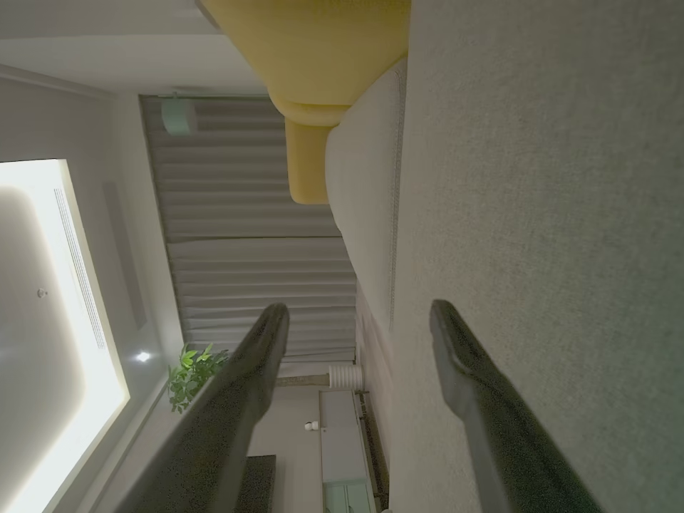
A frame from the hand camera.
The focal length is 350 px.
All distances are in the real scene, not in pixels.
Query: How far apart, point to point, are point (157, 414) and point (33, 135)?
Result: 8.9 ft
Query: How far is point (246, 171) beyond point (501, 106) as seen from the camera?
Result: 11.8 ft
Query: which one is more distant point (630, 19) or point (33, 135)
Result: point (33, 135)
Query: Checking: how far is point (382, 469) from my camera right now?
Result: 8.5 ft
Query: I want to know how far point (630, 19) is from point (246, 171).
Result: 12.8 ft
Query: Point (157, 414) — depth?
Result: 11.7 ft
Query: Estimate, in the real 3D scene, the distance from point (125, 456) to point (501, 106).
Result: 13.0 ft
Query: What distance is point (125, 456) from the camera at?
Result: 9.9 ft
